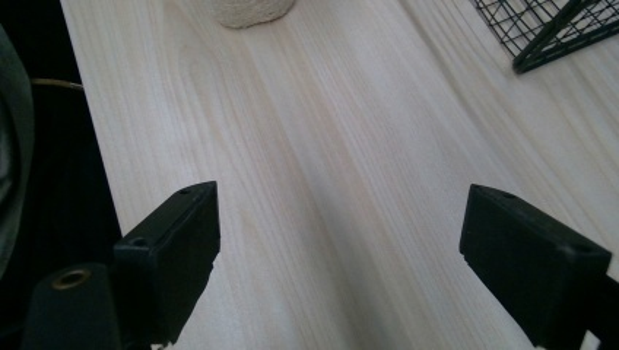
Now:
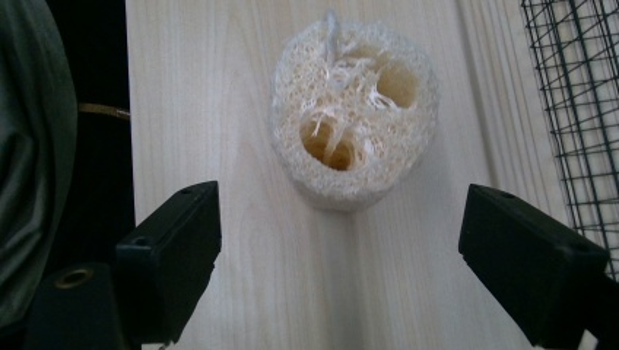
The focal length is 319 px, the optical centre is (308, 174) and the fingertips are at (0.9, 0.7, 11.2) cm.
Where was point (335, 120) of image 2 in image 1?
out of view
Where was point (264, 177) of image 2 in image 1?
[192, 23]
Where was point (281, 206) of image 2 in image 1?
[210, 38]
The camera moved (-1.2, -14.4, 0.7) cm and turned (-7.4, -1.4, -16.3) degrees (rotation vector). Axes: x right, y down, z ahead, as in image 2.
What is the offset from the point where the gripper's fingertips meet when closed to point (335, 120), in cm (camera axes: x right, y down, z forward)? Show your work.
Match in image 1: out of view, so can't triangulate
Depth: about 10.7 cm
Right of the camera = (x - centre x) * depth / focal length = (335 - 308) * 10.7 / 319 = 0.9 cm
Down from the camera = (y - centre y) * depth / focal length = (120 - 174) * 10.7 / 319 = -1.8 cm
From the fingertips = (right, down, depth) - fingertips = (0.9, -1.8, 10.7) - (0.9, 0.7, 11.2) = (0.0, -2.5, -0.5) cm
Between the fingers? no
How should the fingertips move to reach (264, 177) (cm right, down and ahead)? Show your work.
Match in image 1: (192, 23)
Lens distortion: small
Corrected for the turn = (192, 23) rotated by (7.4, 1.4, 16.3) degrees = (248, -58)
Parallax in y = -58 - 177 = -235 px
Pixels from centre = -58 - 174 = -232 px
Depth = (focal length * move down - pixels from centre * move ahead) / parallax = (319 * (-14.4) - (-232) * 0.7) / (-235) = (-4593.6 - (-162.4)) / (-235) = -4431.2 / (-235) = 18.9 cm
Right of the camera = (x - centre x) * depth / focal length = (264 - 308) * 18.9 / 319 = -2.6 cm
Down from the camera = (y - centre y) * depth / focal length = (177 - 174) * 18.9 / 319 = 0.2 cm
From the fingertips = (right, down, depth) - fingertips = (-2.6, 0.2, 18.9) - (0.9, 0.7, 11.2) = (-3.5, -0.5, 7.7) cm
Between the fingers? no
